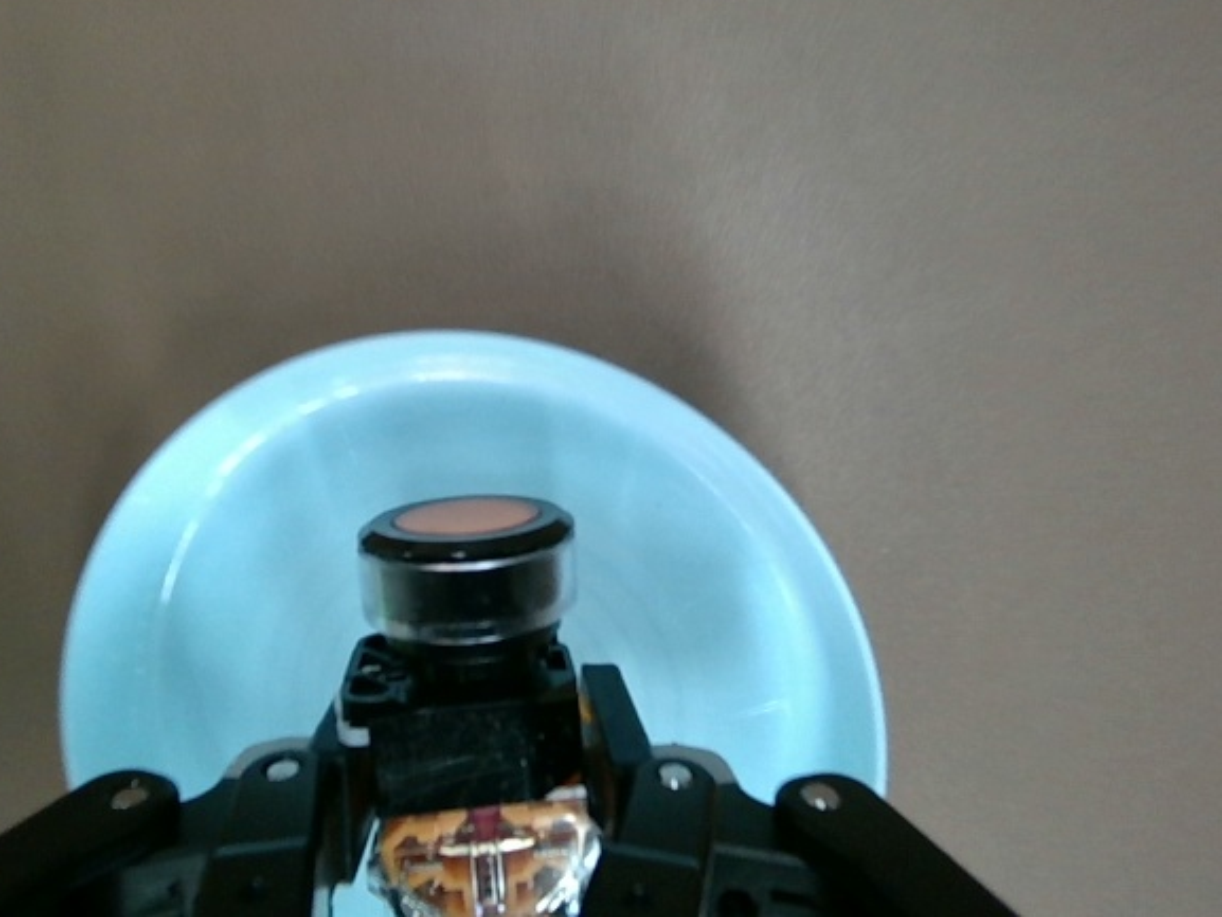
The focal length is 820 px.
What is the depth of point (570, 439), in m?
0.18
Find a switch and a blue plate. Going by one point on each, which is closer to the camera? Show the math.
Switch: pixel (462, 632), depth: about 12.8 cm
Blue plate: pixel (759, 538), depth: about 17.4 cm
Compare the depths: 12.8 < 17.4
Answer: switch
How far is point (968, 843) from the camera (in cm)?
18.9
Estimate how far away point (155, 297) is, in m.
0.20
